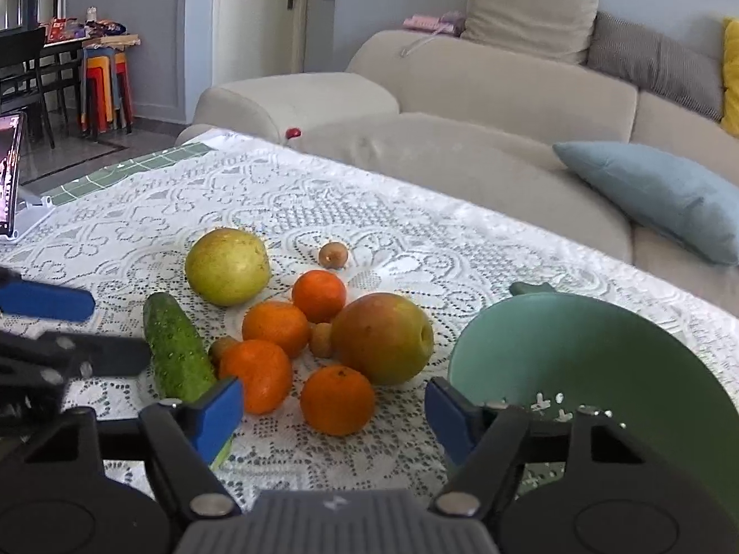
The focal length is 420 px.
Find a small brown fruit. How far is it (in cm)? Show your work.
Location: (319, 345)
Edge pixels: (320, 323), (320, 358)
Apparent span = 358 - 323 = 35 px
Real span: about 2.5 cm
Distance from the camera = focal length * real span / apparent span = 420 * 2.5 / 35 = 30.0 cm
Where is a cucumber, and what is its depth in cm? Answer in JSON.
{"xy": [182, 368], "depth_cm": 23.6}
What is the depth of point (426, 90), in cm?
124.7
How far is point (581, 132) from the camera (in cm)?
101.5
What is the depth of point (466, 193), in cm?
63.1
